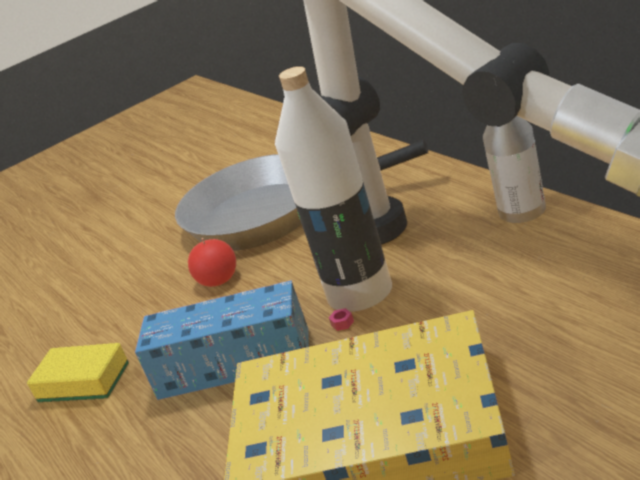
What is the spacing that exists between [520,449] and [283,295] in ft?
1.130

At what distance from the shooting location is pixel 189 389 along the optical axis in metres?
1.130

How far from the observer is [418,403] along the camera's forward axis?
0.921m

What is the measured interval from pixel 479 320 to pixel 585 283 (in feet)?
0.437

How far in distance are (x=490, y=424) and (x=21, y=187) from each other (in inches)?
49.99

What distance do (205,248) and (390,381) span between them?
43.1 centimetres

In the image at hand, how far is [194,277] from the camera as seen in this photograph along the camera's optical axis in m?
1.307

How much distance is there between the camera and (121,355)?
1206 millimetres

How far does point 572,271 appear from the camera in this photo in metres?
1.129

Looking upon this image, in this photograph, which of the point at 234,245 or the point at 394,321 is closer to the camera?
the point at 394,321

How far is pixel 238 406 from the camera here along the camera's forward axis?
3.261ft

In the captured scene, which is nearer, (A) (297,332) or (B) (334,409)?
(B) (334,409)

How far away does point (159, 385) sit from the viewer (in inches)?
44.33

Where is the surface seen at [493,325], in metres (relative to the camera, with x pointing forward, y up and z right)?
(1.083, -0.099, 0.201)

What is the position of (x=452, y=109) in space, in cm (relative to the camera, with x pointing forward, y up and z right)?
(322.5, 45.1, 45.8)

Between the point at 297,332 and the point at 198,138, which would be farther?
the point at 198,138

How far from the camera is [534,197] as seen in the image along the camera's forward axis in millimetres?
1236

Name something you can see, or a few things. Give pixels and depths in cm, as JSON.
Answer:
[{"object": "nut", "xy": [341, 319], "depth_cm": 115.2}, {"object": "box", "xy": [372, 409], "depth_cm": 93.2}]
